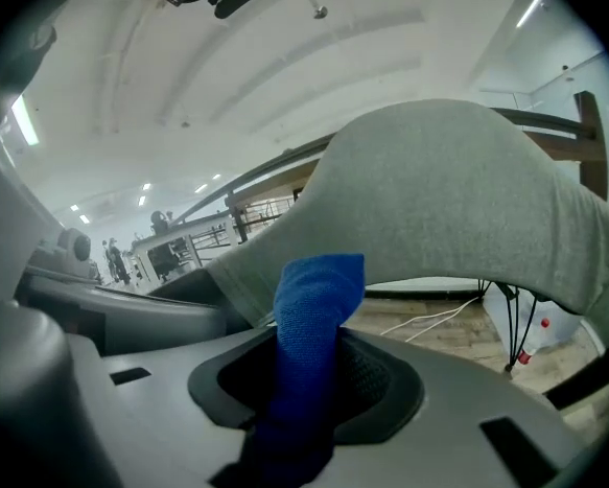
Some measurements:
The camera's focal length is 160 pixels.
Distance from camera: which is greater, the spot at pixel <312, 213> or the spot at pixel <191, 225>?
The spot at pixel <191, 225> sits farther back.
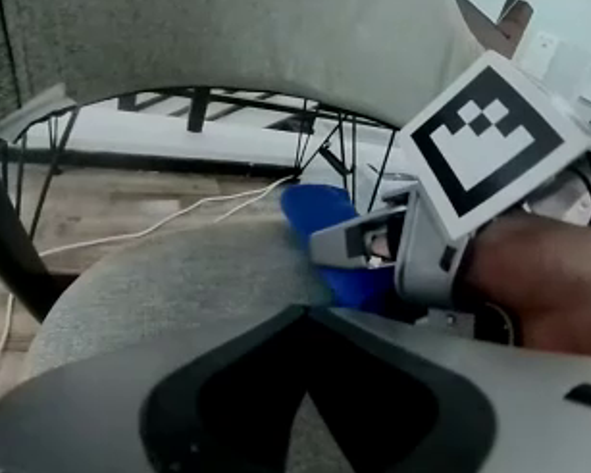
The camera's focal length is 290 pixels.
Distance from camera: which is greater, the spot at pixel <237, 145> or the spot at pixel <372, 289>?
The spot at pixel <237, 145> sits farther back.
